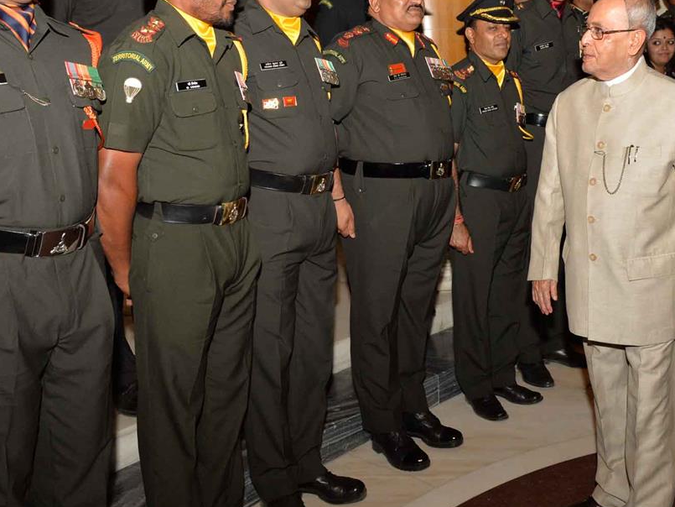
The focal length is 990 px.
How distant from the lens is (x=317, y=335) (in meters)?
3.74

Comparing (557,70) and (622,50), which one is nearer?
(622,50)

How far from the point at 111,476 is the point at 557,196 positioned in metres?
1.80

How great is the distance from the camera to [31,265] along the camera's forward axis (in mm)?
2517

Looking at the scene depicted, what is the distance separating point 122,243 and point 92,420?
52cm

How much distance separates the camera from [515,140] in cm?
472

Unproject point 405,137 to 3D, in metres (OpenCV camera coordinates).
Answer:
(0.28, -0.48, 4.06)

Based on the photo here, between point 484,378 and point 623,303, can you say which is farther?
point 484,378

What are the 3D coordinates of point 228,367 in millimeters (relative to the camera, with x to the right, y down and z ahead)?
(-343, 359, 3203)

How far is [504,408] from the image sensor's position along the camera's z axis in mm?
4767

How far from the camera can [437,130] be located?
4.15m

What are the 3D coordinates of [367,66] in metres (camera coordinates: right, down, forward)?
(0.12, -0.77, 4.06)

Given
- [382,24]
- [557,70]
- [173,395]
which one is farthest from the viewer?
[557,70]

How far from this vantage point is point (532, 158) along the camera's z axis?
497 cm

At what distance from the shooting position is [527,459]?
414cm

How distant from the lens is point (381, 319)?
4.11 meters

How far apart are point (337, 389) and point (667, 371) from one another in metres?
1.83

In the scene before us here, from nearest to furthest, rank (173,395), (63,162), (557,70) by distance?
(63,162) < (173,395) < (557,70)

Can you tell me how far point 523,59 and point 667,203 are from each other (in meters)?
2.30

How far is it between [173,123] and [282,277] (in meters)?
0.78

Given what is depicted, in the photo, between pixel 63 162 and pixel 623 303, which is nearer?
pixel 63 162

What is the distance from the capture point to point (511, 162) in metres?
4.68

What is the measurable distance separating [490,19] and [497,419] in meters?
1.87
